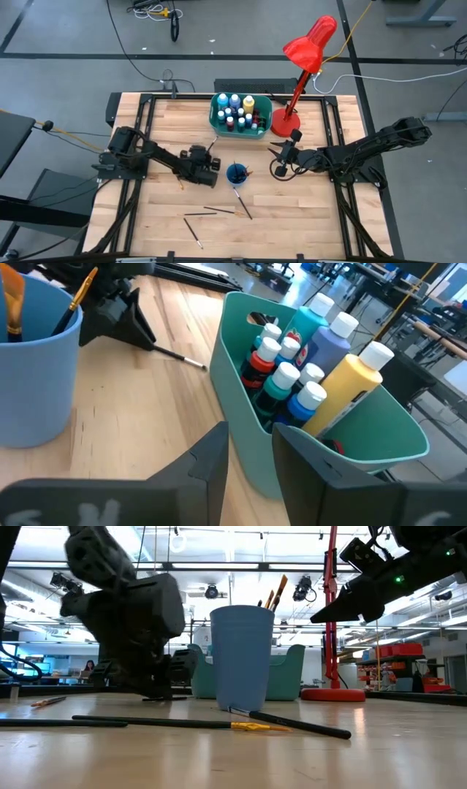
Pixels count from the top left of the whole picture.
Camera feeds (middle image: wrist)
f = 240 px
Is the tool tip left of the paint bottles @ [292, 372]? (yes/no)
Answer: Yes
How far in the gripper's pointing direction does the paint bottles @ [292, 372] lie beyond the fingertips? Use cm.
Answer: ~17.0 centimeters
